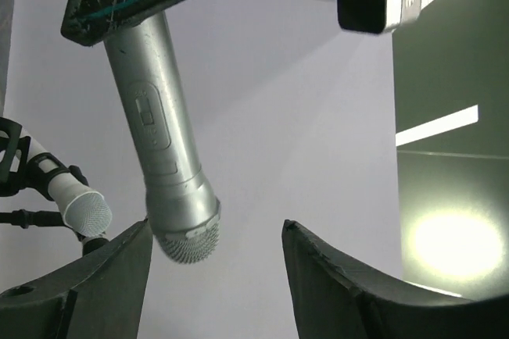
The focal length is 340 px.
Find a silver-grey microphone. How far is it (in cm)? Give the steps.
Pixel: (181, 199)
Opposite edges: (130, 27), (198, 260)
Size in the image = √((198 - 130)² + (260 - 27)²) = 243 px
Real size ≈ 13.9 cm
Depth = focal length × real size / size in the image = 340 × 13.9 / 243 = 19.4 cm
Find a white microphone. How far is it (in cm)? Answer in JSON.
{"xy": [84, 210], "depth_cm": 36.0}
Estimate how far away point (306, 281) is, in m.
0.11
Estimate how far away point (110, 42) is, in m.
0.16
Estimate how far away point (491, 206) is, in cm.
101.4
